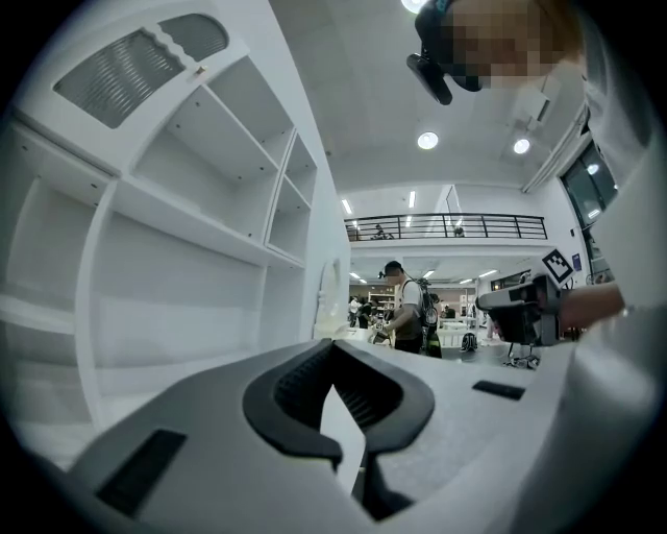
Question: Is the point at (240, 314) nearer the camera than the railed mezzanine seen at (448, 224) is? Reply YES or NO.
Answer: YES

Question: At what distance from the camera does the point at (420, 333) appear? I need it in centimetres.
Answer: 132.3 cm

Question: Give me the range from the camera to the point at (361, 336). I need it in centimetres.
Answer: 153.3 cm

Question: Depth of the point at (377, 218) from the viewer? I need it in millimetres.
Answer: 4560 mm

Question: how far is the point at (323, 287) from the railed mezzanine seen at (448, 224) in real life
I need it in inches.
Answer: 176.9 in

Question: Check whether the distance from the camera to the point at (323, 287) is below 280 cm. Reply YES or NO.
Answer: YES

